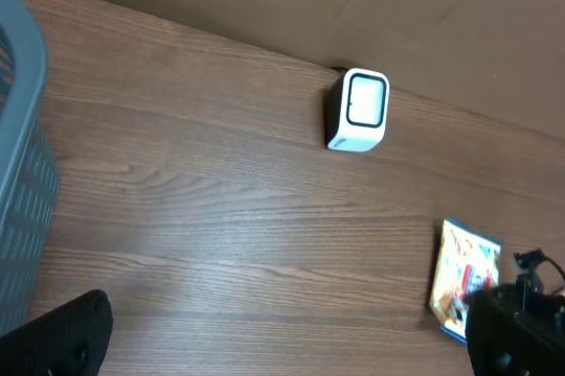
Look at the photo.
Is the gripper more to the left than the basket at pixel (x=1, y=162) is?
nope
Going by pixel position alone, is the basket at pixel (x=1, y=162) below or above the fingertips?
above
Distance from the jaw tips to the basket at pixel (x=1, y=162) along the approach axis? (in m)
0.110
